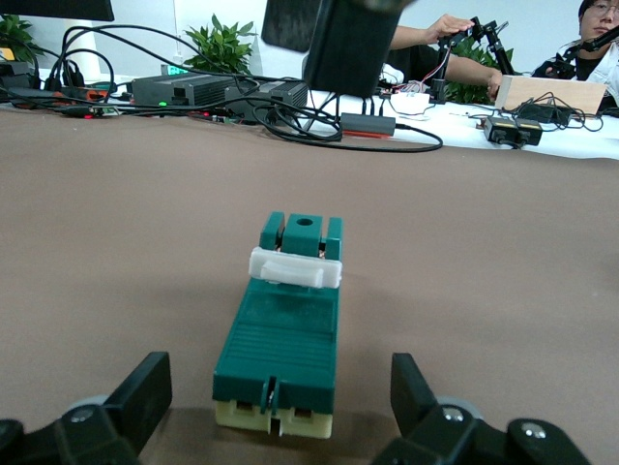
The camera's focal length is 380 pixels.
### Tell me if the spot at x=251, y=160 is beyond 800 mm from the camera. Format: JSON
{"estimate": false}

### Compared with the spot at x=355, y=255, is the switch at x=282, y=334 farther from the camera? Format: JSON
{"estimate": false}

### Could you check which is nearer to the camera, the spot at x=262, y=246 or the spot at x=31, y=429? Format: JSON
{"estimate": "spot at x=31, y=429"}

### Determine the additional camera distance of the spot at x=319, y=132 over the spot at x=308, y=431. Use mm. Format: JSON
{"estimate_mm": 476}

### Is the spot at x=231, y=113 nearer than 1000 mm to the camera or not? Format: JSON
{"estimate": true}

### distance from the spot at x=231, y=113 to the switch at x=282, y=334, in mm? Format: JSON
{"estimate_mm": 560}

